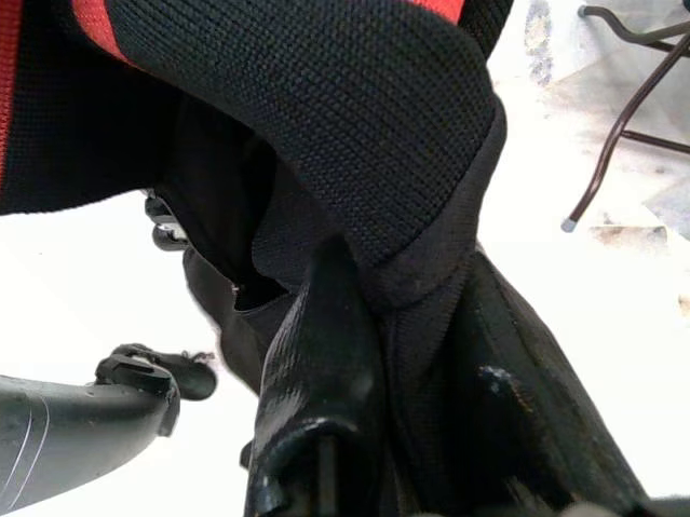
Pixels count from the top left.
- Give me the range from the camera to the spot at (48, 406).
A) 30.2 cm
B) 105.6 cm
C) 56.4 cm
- A
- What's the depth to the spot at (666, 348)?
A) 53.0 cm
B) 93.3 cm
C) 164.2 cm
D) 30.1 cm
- B
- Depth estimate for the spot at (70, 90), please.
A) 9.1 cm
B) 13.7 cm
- A
